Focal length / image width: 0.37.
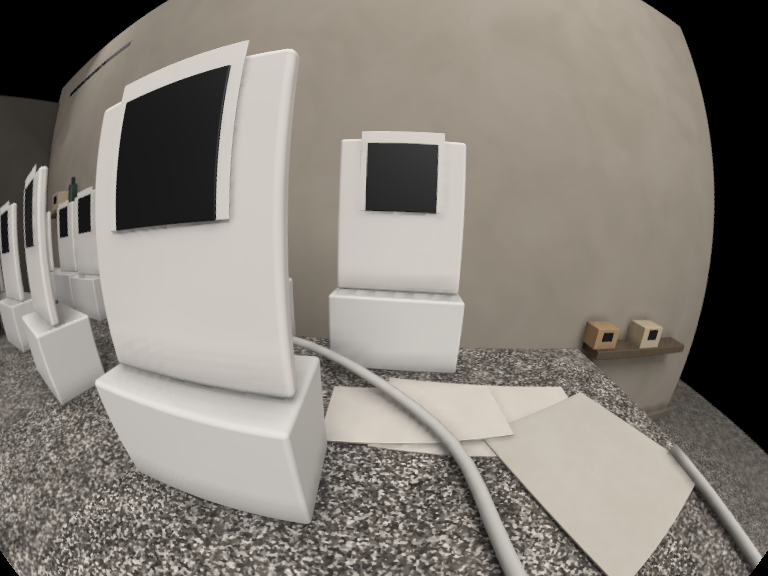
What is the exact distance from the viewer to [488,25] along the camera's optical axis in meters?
0.726

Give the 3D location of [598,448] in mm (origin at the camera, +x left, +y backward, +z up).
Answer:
(-271, -240, -203)

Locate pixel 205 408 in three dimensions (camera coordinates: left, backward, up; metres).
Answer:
(0.129, -0.161, -0.087)

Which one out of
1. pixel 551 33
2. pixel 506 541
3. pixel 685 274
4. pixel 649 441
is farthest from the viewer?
pixel 685 274

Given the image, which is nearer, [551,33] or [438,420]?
[438,420]

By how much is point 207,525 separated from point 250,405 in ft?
0.482

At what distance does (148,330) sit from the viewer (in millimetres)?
172

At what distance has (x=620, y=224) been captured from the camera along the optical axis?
865mm

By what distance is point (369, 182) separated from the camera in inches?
16.98

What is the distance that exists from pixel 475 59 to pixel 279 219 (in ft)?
3.672

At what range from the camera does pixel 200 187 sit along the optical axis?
0.474ft

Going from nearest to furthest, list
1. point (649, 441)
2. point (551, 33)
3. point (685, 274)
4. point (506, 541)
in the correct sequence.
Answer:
point (506, 541)
point (649, 441)
point (551, 33)
point (685, 274)

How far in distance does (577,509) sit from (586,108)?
1296 millimetres

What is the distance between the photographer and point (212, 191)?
0.145m

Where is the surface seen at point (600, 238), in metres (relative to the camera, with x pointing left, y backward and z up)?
(-0.882, -0.892, 0.202)

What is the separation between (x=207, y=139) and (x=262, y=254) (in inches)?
3.42

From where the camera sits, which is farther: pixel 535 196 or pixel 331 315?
pixel 535 196

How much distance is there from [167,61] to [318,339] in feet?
5.694

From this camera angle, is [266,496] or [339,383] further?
[339,383]

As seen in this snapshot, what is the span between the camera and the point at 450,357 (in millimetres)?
451

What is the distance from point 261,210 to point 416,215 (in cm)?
32.2

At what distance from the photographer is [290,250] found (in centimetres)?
102.7

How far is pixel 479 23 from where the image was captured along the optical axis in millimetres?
729
